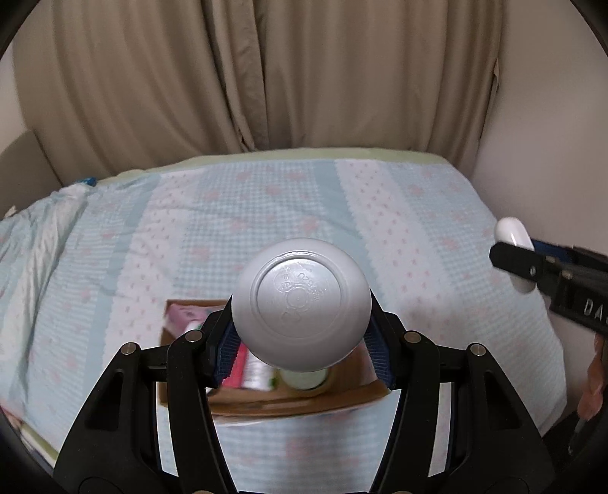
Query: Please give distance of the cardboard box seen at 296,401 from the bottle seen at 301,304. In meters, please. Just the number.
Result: 0.301
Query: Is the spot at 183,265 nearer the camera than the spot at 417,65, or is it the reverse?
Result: spot at 183,265
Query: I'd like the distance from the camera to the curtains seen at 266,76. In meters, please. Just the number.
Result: 0.656
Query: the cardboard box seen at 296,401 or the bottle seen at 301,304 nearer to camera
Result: bottle
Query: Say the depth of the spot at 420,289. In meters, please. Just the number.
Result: 0.453
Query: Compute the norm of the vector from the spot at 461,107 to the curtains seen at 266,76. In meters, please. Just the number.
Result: 0.802
